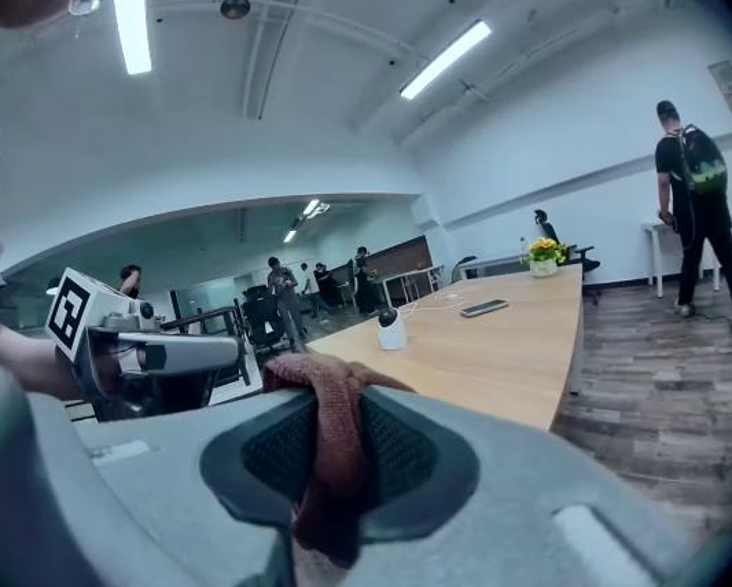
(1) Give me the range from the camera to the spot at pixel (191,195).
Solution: It's 64.0 inches away.
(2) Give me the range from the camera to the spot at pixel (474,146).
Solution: It's 103.7 inches away.
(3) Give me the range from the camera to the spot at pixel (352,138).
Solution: It's 109.6 inches away.
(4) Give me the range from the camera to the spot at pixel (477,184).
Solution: It's 113.2 inches away.
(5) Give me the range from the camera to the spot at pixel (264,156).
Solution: It's 81.1 inches away.
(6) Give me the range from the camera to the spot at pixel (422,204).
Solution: It's 143.1 inches away.
